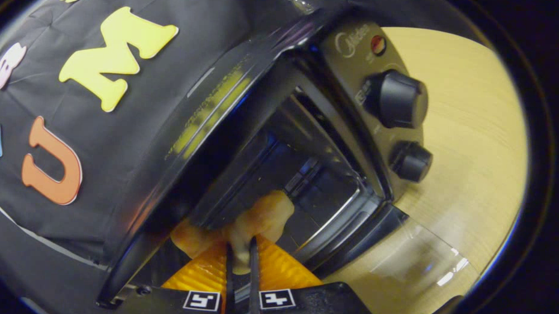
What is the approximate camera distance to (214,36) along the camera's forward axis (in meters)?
0.449

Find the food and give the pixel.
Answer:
(256, 218)

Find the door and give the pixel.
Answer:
[412,267]

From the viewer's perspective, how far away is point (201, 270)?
0.084 meters

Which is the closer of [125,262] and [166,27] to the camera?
[125,262]

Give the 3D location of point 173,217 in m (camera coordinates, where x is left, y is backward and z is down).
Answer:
(0.048, -0.076, 0.032)

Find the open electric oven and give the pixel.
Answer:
[310,183]

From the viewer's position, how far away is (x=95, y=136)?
0.363 metres

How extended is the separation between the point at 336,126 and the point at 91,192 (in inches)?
26.99

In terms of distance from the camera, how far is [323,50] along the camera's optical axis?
7.2cm

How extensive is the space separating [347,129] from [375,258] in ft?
0.525

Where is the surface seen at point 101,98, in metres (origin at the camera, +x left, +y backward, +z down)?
(0.511, -0.362, -0.214)

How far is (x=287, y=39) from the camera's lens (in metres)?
0.075

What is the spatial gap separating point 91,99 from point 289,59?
0.631m

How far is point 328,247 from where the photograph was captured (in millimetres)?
177

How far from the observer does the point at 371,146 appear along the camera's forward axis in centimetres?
11.8

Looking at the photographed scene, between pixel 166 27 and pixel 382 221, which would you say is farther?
pixel 166 27

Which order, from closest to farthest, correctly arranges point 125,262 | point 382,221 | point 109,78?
1. point 125,262
2. point 382,221
3. point 109,78

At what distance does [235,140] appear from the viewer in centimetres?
7.6

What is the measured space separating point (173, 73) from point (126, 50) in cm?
19.9
